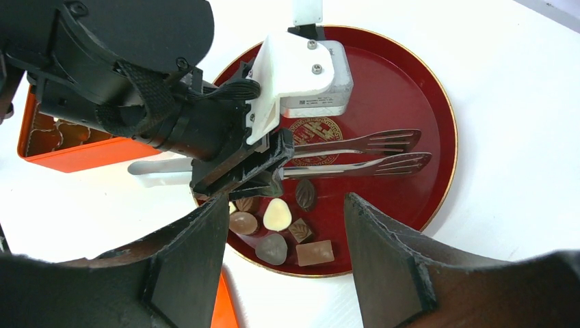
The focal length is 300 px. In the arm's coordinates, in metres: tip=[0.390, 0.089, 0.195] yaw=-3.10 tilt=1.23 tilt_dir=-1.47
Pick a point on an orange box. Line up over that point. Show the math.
Orange box: pixel (105, 149)
Where the gripper would land: (318, 235)
Offset right in the image ≈ -0.256 m
Offset up in the image ≈ 0.105 m
Image right, in the arm's axes = (cos(yaw), sin(yaw)) = (cos(-3.10), sin(-3.10)) = (-0.999, -0.042)
Image up, in the arm's axes = (-sin(yaw), cos(yaw)) = (0.042, -0.999)
Move = offset right * image right + offset up * image up = -0.256 * (-0.999, -0.042) + 0.105 * (0.042, -0.999) = (0.260, -0.094) m
Target = tip + move = (0.390, 0.089) + (0.260, -0.094) = (0.650, -0.005) m
Length of the move = sqrt(0.260^2 + (-0.094)^2) = 0.276 m
Lined up before moving (within 0.02 m)? 0.276 >= 0.02, so no
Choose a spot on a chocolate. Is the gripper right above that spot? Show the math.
Chocolate: pixel (314, 253)
Where the gripper would land: (318, 235)
Offset right in the image ≈ -0.003 m
Offset up in the image ≈ -0.020 m
Image right, in the arm's axes = (cos(yaw), sin(yaw)) = (cos(-3.10), sin(-3.10)) = (-0.999, -0.042)
Image up, in the arm's axes = (-sin(yaw), cos(yaw)) = (0.042, -0.999)
Move = offset right * image right + offset up * image up = -0.003 * (-0.999, -0.042) + (-0.020) * (0.042, -0.999) = (0.002, 0.020) m
Target = tip + move = (0.390, 0.089) + (0.002, 0.020) = (0.392, 0.109) m
Length of the move = sqrt(0.002^2 + 0.020^2) = 0.02010 m
Lined up (within 0.02 m)? 0.02010 >= 0.02, so no
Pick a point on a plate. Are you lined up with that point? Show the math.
Plate: pixel (399, 100)
Where the gripper would land: (318, 235)
Offset right in the image ≈ 0.101 m
Offset up in the image ≈ 0.151 m
Image right, in the arm's axes = (cos(yaw), sin(yaw)) = (cos(-3.10), sin(-3.10)) = (-0.999, -0.042)
Image up, in the arm's axes = (-sin(yaw), cos(yaw)) = (0.042, -0.999)
Move = offset right * image right + offset up * image up = 0.101 * (-0.999, -0.042) + 0.151 * (0.042, -0.999) = (-0.095, -0.155) m
Target = tip + move = (0.390, 0.089) + (-0.095, -0.155) = (0.295, -0.066) m
Length of the move = sqrt((-0.095)^2 + (-0.155)^2) = 0.182 m
Lined up (within 0.02 m)? 0.182 >= 0.02, so no
